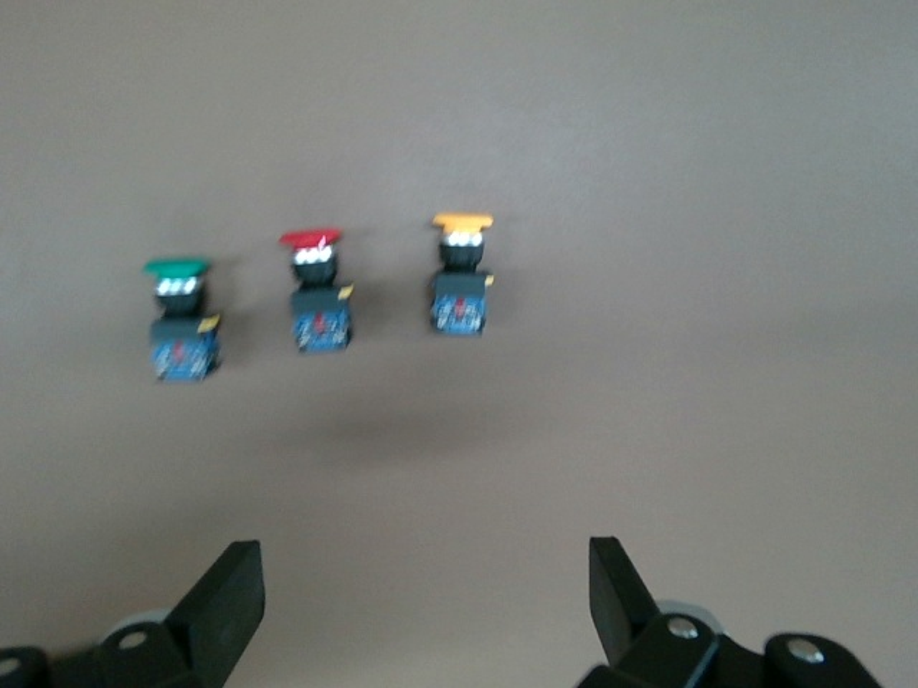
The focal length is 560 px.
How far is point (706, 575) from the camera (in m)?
0.447
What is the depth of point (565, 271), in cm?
39.3
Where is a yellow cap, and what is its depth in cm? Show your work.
Location: (469, 222)
Edges: (433, 223), (491, 223)
Apparent span = 491 - 433 = 58 px
Physical span ≈ 3.7 cm
Distance from the camera = focal length · physical span / apparent span = 560 · 3.7 / 58 = 35.7 cm
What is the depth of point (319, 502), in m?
0.418
